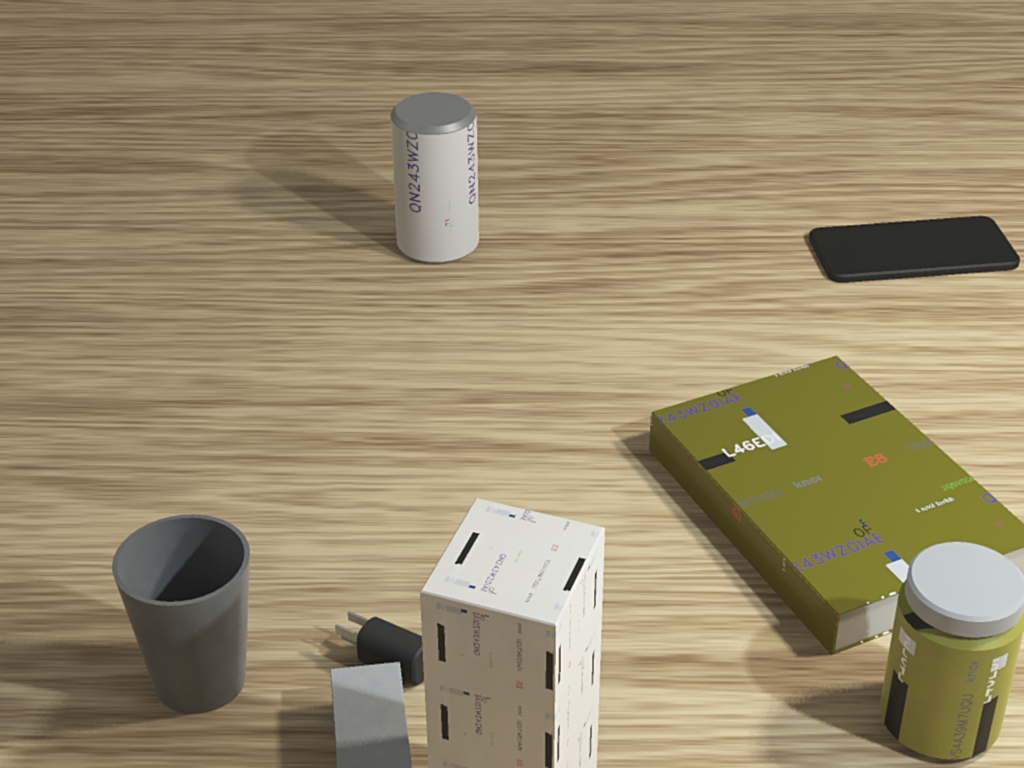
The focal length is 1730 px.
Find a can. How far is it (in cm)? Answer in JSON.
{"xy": [435, 177], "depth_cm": 132.7}
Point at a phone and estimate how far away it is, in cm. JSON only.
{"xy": [913, 249], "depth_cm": 137.6}
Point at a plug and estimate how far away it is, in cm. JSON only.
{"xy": [386, 645], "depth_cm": 99.6}
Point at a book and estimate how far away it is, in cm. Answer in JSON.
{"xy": [826, 492], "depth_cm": 109.4}
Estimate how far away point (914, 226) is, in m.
1.405
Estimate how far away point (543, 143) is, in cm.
154.0
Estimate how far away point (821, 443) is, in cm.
113.5
